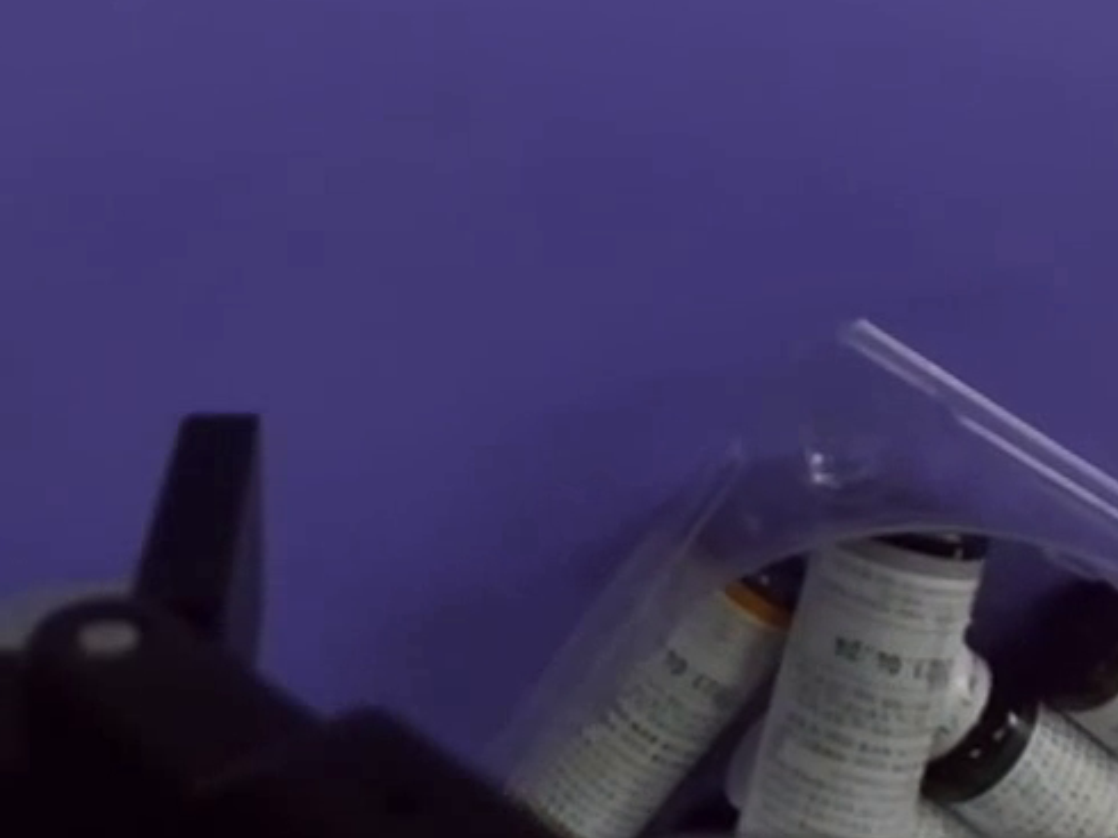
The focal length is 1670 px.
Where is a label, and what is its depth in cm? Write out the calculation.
Position in the image: (888, 601)
Endpoints: (782, 673), (940, 718)
Apparent size = √((940 - 782)² + (718 - 673)²) = 164 px
Physical size ≈ 2.3 cm
Distance from the camera = focal length · physical size / apparent size = 1670 · 2.3 / 164 = 23.4 cm
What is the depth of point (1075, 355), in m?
0.271
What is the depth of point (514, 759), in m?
0.283
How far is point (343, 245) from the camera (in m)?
0.274
